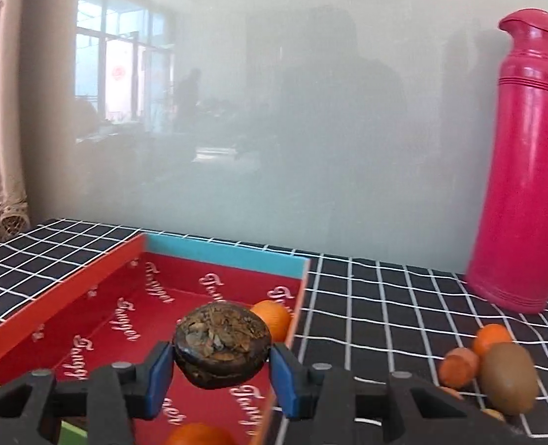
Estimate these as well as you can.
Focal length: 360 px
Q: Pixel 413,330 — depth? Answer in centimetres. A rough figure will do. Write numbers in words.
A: thirty-three centimetres
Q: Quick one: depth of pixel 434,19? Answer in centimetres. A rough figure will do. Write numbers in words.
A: forty-three centimetres
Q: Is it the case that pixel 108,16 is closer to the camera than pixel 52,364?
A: no
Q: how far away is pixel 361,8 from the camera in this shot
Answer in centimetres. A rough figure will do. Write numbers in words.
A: forty-five centimetres
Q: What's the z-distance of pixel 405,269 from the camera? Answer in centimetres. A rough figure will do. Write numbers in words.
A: forty-seven centimetres
